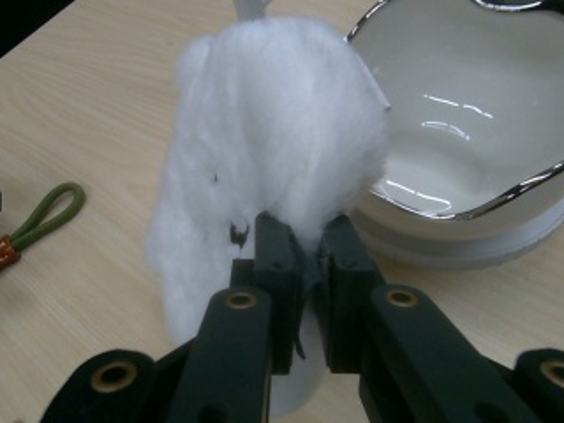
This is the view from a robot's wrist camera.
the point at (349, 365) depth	8 cm
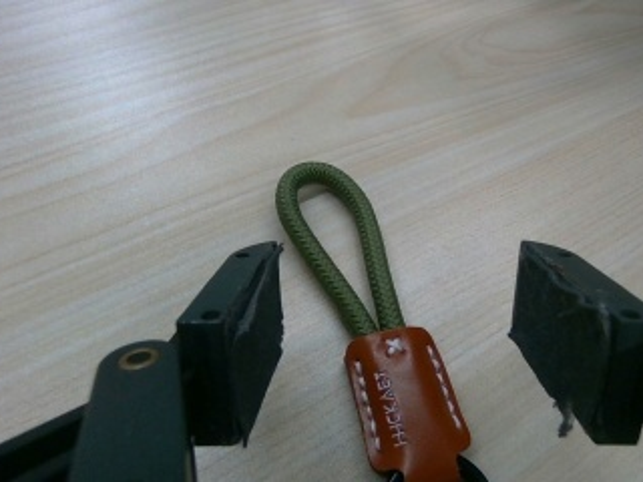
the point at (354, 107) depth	18 cm
